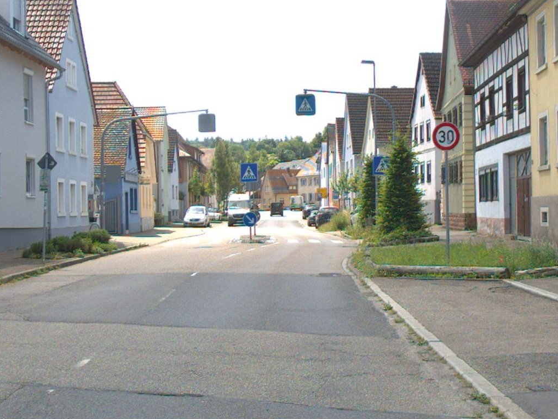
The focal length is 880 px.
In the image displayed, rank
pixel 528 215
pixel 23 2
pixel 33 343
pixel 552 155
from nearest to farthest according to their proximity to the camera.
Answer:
pixel 33 343 < pixel 552 155 < pixel 528 215 < pixel 23 2

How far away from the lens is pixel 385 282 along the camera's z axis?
57.9ft

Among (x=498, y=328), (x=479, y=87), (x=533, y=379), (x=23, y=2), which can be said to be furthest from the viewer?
(x=479, y=87)

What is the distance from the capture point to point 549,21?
25.8m

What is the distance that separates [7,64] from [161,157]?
152ft

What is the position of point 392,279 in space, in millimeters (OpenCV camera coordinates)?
(2375, 1385, 18459)

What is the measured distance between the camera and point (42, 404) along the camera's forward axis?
6860mm

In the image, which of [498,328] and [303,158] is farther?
[303,158]

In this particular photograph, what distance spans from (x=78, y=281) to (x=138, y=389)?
38.2 feet

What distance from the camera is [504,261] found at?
17381 mm

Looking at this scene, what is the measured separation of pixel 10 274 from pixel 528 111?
1738 cm

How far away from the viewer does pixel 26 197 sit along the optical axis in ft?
101

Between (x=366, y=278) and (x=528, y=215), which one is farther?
(x=528, y=215)

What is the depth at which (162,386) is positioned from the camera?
7584 mm

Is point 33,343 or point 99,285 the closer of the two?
point 33,343

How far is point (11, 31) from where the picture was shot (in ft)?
98.3

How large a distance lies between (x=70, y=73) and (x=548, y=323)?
30.4 meters

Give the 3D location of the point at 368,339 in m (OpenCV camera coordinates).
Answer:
(1.03, 1.44, 10.27)

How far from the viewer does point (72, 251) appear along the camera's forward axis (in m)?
27.6

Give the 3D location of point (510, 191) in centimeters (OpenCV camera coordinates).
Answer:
(855, -64, 3256)

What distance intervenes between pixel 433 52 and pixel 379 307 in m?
44.9

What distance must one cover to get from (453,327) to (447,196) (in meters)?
37.3

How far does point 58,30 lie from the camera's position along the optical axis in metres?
36.3
